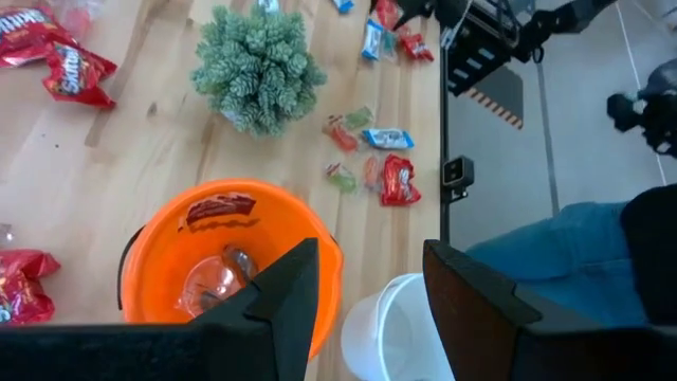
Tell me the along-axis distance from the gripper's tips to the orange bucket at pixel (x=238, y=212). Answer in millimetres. 209
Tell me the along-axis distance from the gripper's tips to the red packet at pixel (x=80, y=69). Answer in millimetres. 282
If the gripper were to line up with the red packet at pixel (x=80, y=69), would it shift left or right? left
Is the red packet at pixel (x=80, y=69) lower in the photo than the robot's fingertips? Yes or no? no
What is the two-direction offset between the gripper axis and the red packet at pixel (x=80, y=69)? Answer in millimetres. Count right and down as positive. [-285, -57]
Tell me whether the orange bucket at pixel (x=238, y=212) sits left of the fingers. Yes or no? yes
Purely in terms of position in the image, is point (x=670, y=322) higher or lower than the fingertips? lower
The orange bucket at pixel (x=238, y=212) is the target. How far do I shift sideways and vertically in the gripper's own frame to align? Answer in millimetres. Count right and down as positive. [-111, 75]
